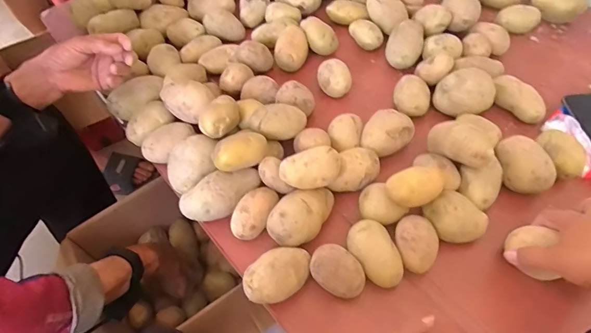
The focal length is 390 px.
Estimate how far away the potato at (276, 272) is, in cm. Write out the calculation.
Opposite edges: (243, 274), (309, 274)
Physical span ≈ 7.5 cm
Span in the image = 309 - 243 = 66 px
Depth = focal length × physical span / span in the image = 390 × 7.5 / 66 = 44.3 cm
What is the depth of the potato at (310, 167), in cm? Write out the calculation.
Opposite edges: (279, 176), (341, 158)
Physical span ≈ 7.9 cm
Span in the image = √((341 - 279)² + (176 - 158)²) = 65 px
Depth = focal length × physical span / span in the image = 390 × 7.9 / 65 = 47.4 cm
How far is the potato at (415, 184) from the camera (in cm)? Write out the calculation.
Opposite edges: (385, 186), (444, 186)
Physical span ≈ 6.8 cm
Span in the image = 444 - 385 = 59 px
Depth = focal length × physical span / span in the image = 390 × 6.8 / 59 = 44.9 cm
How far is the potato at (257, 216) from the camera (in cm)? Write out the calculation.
Opposite edges: (265, 186), (239, 239)
Physical span ≈ 7.3 cm
Span in the image = √((265 - 239)² + (239 - 186)²) = 59 px
Depth = focal length × physical span / span in the image = 390 × 7.3 / 59 = 48.3 cm
